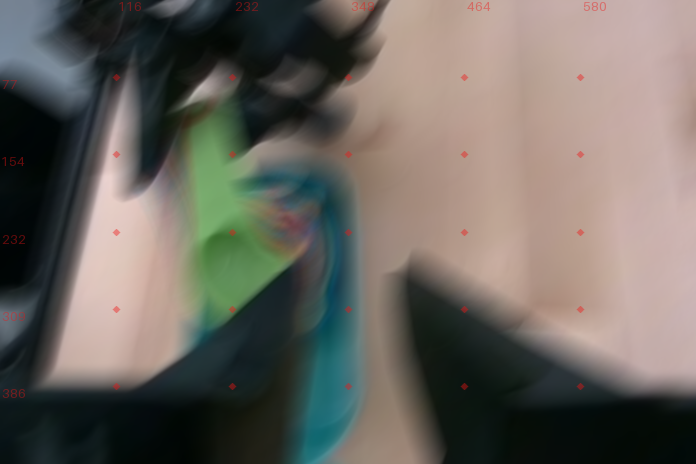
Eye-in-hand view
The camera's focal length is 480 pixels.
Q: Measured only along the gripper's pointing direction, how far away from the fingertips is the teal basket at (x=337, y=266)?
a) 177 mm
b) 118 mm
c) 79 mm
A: a) 177 mm
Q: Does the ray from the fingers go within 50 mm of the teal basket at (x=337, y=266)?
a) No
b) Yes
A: a) No
